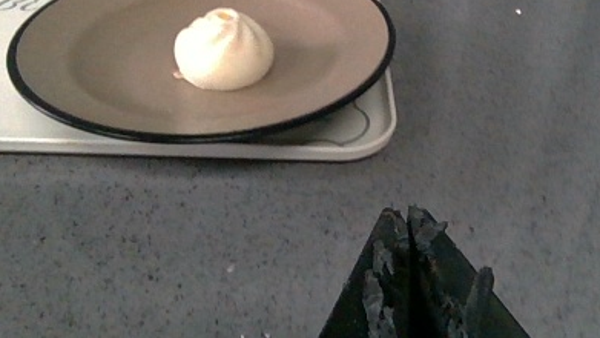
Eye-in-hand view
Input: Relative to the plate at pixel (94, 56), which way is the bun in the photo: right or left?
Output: Right.
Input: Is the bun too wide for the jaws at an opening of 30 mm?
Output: Yes.
